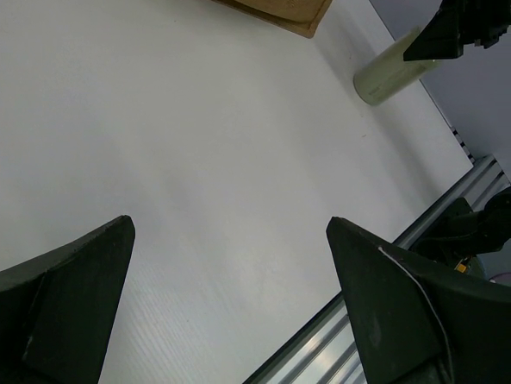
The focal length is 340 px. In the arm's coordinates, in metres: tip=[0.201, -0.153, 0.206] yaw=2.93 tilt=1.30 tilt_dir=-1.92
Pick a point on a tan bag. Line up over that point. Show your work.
Tan bag: pixel (296, 10)
Going straight down, the gripper lands at: (138, 275)
Gap right in the picture ≈ 0.169 m
Gap up in the picture ≈ 0.383 m
Picture right, in the arm's axes = (cos(yaw), sin(yaw)) = (cos(2.93), sin(2.93)) = (-0.978, 0.210)
Picture up, in the arm's axes = (-sin(yaw), cos(yaw)) = (-0.210, -0.978)
Move = gap right × picture right + gap up × picture up = 0.169 × (-0.978, 0.210) + 0.383 × (-0.210, -0.978) = (-0.246, -0.339) m
New position = tip + move = (0.201, -0.153) + (-0.246, -0.339) = (-0.045, -0.492) m
Distance to move = √((-0.246)² + (-0.339)²) = 0.419 m
Lined up already (within 0.02 m)? 0.419 ≥ 0.02, so no
